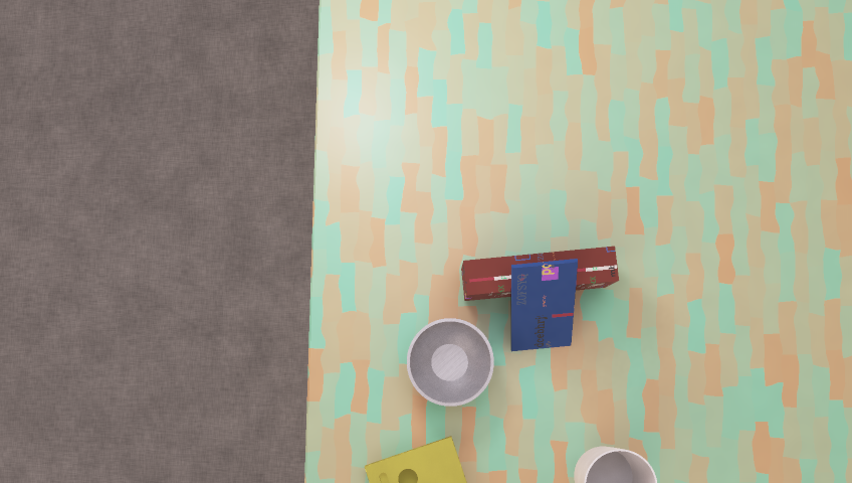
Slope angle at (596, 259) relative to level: 0 deg
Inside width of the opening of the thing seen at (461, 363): 74 millimeters
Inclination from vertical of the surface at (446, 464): 90 deg
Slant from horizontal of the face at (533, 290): 55 deg
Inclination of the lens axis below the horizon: 82 deg
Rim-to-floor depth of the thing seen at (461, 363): 36 millimeters
